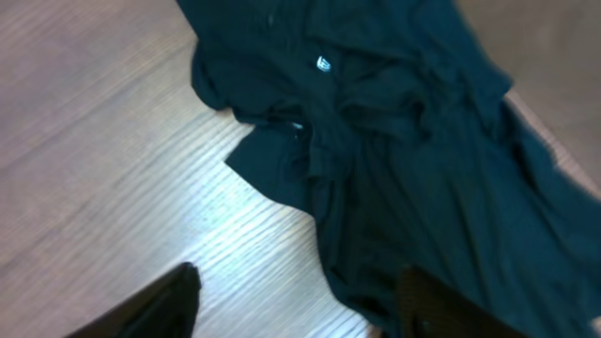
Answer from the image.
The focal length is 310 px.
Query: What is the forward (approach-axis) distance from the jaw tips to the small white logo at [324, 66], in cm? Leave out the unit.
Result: 30.2
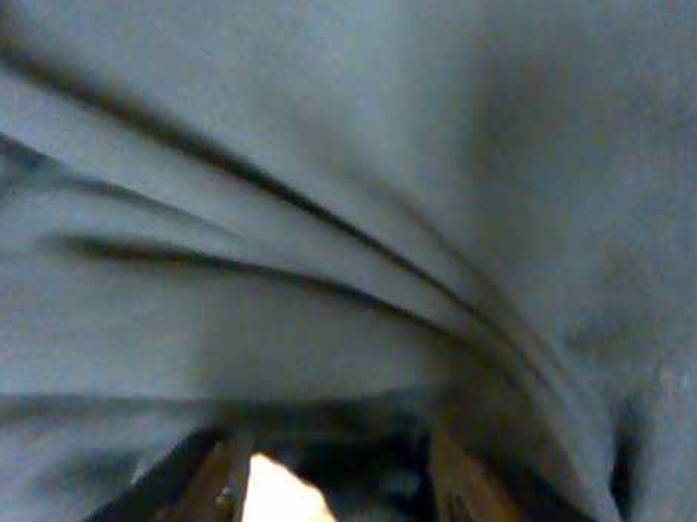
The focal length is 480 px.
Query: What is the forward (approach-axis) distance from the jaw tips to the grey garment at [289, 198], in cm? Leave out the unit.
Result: 1.5
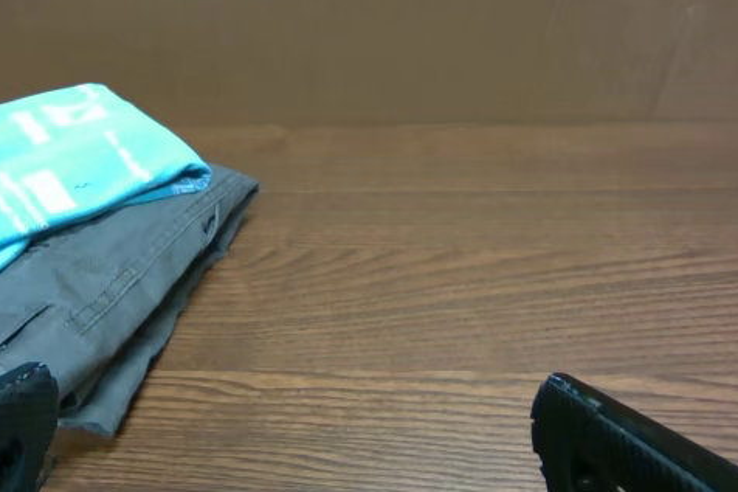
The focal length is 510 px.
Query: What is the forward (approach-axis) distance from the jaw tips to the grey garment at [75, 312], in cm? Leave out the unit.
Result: 13.3
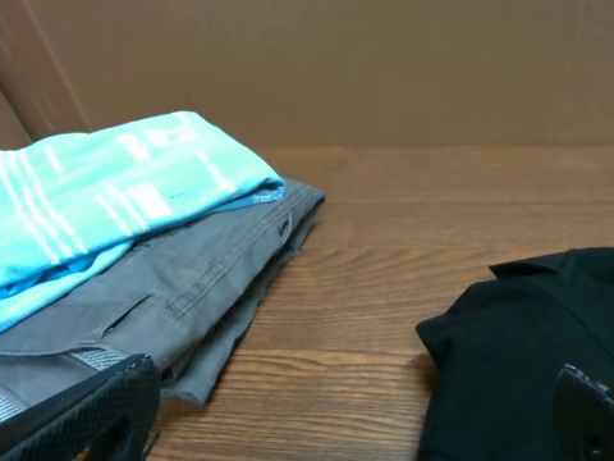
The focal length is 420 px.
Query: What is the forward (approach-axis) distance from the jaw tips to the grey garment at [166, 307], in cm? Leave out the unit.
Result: 12.7
